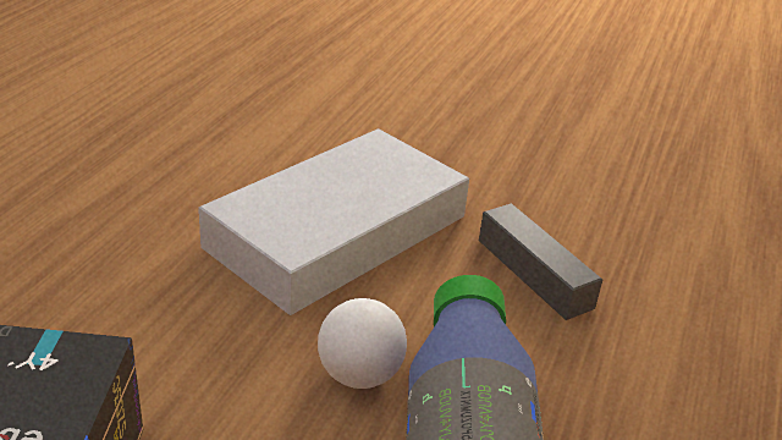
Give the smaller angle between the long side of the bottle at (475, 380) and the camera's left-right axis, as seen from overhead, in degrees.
87

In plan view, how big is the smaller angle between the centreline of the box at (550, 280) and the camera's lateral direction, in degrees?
59

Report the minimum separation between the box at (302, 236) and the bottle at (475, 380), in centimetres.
5.2

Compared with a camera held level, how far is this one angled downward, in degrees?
35

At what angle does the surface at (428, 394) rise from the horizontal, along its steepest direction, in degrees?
49

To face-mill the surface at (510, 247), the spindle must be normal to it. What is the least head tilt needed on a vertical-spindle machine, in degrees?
90

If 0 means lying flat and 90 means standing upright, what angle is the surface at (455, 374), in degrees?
23

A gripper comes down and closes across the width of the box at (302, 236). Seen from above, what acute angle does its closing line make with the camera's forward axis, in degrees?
46

